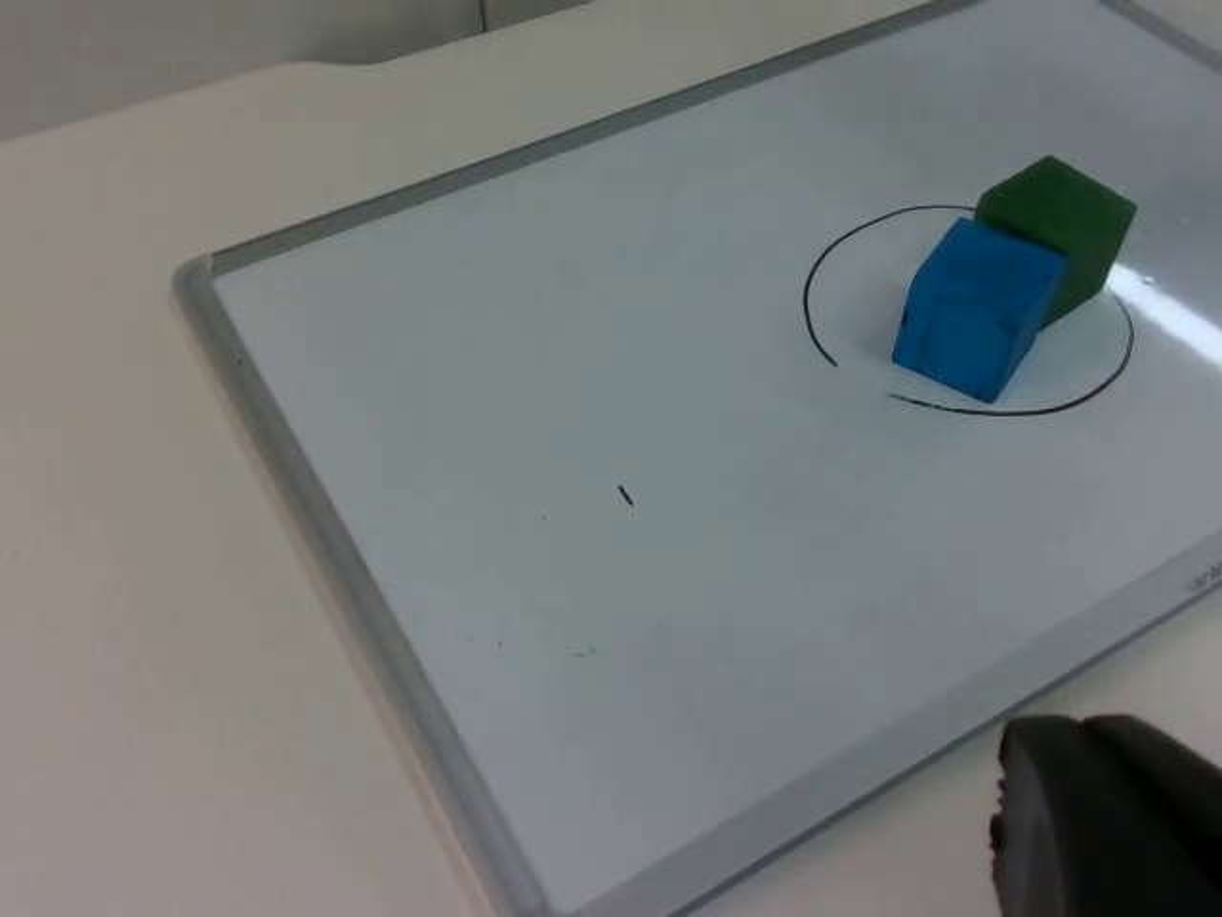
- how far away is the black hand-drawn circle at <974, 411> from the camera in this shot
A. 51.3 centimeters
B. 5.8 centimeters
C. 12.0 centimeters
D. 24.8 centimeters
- A
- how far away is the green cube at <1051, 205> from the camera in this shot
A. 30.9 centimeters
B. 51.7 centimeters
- B
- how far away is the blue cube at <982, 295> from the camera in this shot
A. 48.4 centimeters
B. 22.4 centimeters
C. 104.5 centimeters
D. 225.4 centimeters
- A
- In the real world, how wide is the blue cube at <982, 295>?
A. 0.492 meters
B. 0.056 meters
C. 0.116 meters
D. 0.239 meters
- B
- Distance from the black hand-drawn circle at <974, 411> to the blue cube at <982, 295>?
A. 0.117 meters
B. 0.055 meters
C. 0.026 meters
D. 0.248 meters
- B
